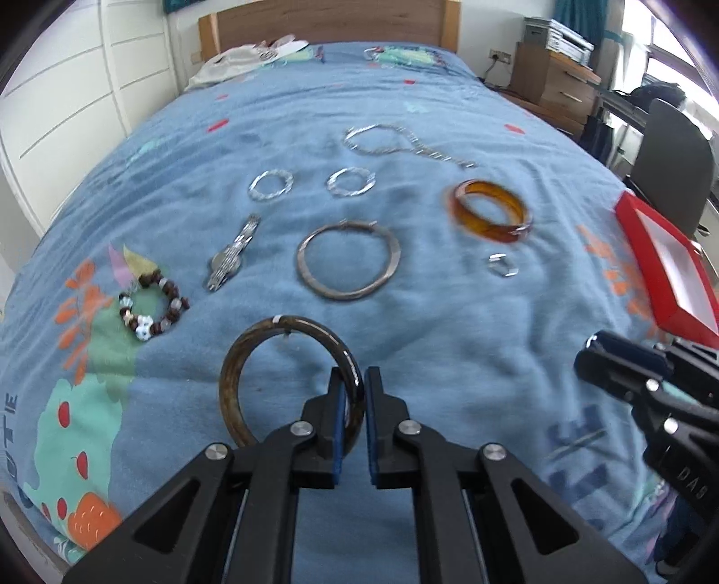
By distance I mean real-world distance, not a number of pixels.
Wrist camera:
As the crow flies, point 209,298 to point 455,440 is 0.176 metres.
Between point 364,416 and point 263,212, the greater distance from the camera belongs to point 263,212.
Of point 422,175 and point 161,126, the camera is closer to point 422,175.
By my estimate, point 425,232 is 0.197 metres from the camera.
